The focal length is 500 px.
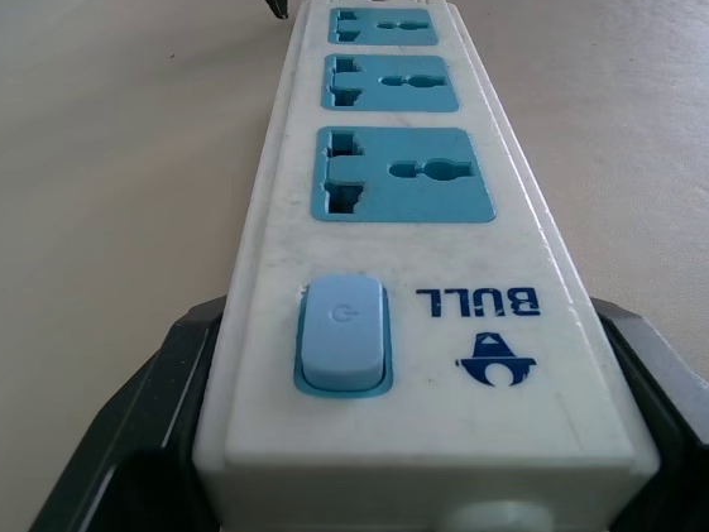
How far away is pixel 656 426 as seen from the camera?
0.201 feet

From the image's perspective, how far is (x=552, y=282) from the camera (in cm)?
7.6

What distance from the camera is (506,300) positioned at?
0.239 ft

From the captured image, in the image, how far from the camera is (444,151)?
103mm

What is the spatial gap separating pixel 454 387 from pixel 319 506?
0.023 metres

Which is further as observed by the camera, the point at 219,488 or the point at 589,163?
the point at 589,163

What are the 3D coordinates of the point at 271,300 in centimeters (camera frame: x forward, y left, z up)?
(7.3, 1.2, -0.5)

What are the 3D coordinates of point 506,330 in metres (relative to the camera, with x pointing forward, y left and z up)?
(0.069, -0.021, -0.009)

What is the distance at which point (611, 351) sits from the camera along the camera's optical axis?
2.68 inches

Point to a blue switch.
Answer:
(341, 335)

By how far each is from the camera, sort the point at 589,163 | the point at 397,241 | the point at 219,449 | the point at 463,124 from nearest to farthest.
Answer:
1. the point at 219,449
2. the point at 397,241
3. the point at 463,124
4. the point at 589,163

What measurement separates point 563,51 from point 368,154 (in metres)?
0.168

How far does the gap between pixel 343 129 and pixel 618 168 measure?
10.3 cm

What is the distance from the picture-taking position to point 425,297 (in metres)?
0.073

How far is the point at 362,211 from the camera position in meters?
0.089

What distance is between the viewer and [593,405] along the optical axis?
0.062 m

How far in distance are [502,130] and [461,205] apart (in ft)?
0.109

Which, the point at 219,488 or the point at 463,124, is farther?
the point at 463,124
